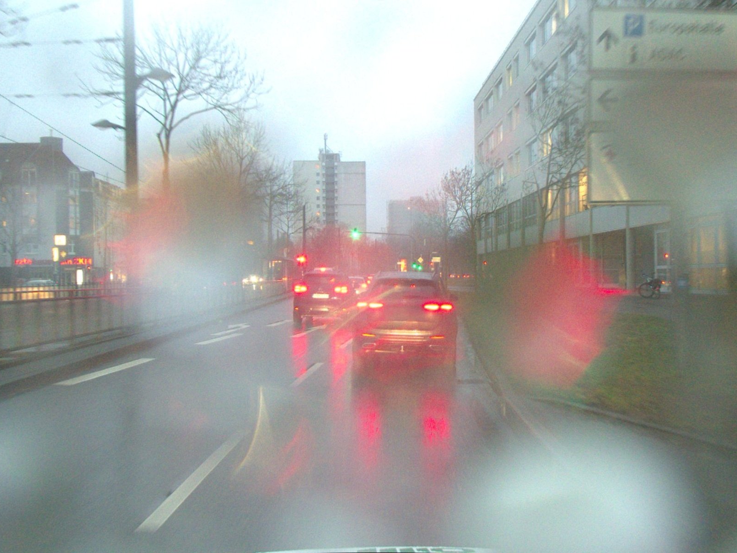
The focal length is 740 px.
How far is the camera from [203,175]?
1440 inches

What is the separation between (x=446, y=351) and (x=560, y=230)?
2.95 m

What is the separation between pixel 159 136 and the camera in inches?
908

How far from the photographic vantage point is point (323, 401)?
477 inches

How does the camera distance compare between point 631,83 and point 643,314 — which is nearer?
point 631,83

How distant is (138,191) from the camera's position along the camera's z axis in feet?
59.5

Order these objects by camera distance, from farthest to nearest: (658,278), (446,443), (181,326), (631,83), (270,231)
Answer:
1. (270,231)
2. (658,278)
3. (181,326)
4. (446,443)
5. (631,83)

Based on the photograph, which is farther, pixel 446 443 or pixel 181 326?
pixel 181 326

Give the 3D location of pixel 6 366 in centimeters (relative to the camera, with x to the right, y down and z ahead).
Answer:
(-512, 122, 1059)

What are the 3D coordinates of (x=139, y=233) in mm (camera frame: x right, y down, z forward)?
(-5566, -990, 18126)

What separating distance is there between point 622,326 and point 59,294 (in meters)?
11.5

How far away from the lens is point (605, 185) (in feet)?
32.9

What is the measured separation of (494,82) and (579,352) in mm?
4784

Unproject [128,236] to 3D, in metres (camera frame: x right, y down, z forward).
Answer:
(-5.76, -0.92, 17.90)

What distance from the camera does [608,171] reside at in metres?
9.95

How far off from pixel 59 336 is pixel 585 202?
29.3ft

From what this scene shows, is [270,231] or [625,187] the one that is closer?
[625,187]

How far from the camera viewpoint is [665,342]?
12223 millimetres

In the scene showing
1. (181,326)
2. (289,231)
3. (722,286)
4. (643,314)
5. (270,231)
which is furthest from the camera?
(289,231)

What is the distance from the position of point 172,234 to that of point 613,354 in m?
15.9

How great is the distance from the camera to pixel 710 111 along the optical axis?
9.88 metres

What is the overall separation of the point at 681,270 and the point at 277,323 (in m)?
16.1

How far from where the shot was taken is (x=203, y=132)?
37.3 meters
